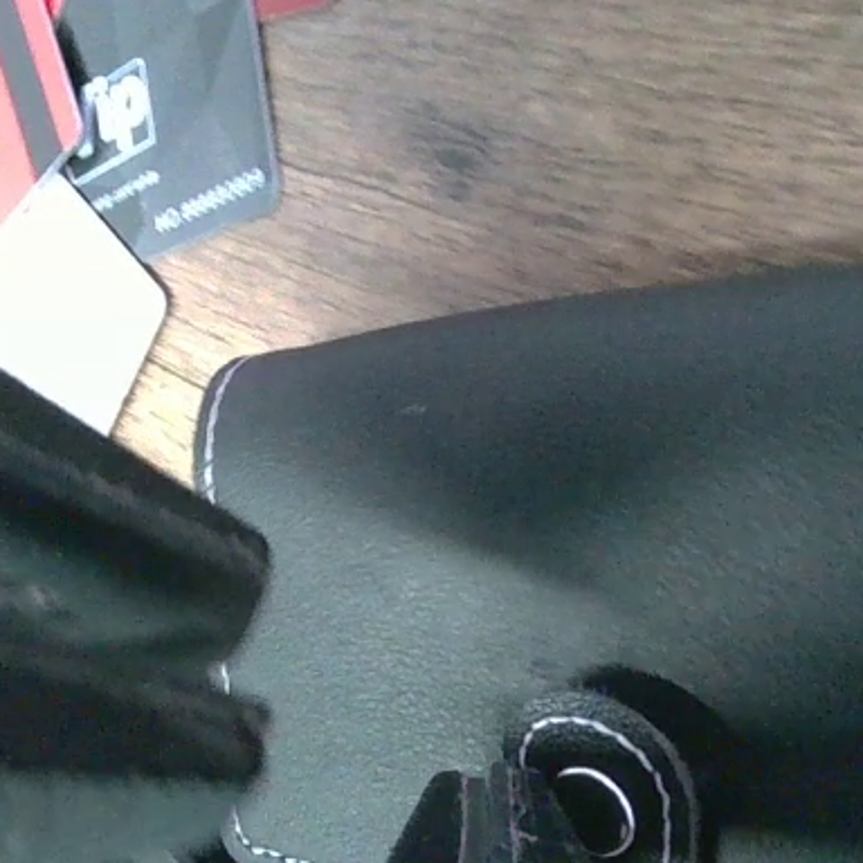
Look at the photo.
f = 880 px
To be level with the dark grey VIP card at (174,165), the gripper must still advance 3.5 inches.
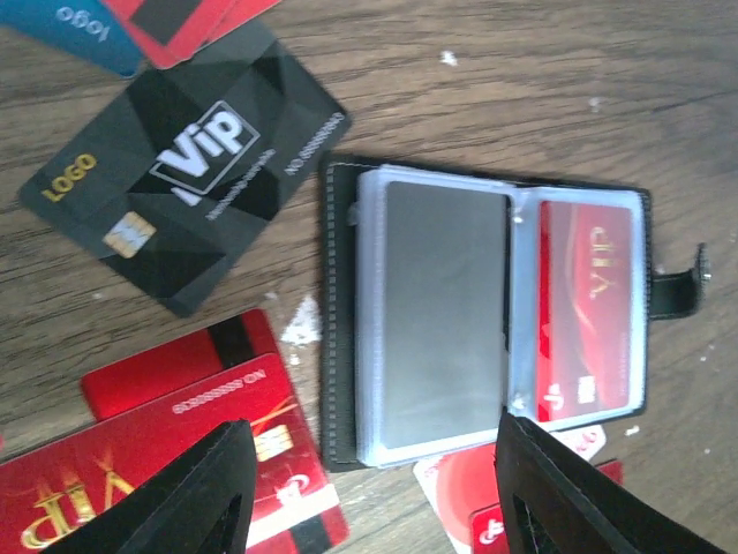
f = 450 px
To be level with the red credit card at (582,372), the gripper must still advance 3.1 inches.
